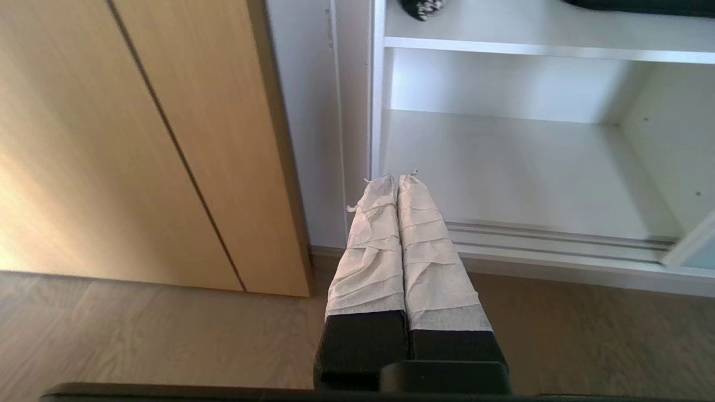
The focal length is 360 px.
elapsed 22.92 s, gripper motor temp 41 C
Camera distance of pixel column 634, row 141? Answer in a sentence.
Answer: It's roughly 1119 millimetres from the lens.
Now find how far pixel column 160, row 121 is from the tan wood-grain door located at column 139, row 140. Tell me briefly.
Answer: Straight line: 60 millimetres.
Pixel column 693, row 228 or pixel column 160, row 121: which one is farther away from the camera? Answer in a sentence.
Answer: The more distant is pixel column 693, row 228.
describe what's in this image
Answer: A gripper with two fingers wrapped in whitish tape points toward an empty white shelf compartment, with light wood panels on the left and a wood-look floor below.
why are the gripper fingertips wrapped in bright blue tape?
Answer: The wrapping on the fingers is off-white, not blue.
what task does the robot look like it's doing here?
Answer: Unclear, maybe approaching a cabinet
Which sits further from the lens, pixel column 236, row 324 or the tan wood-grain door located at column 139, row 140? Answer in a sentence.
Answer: The farther one is pixel column 236, row 324.
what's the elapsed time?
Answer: 22.92 s
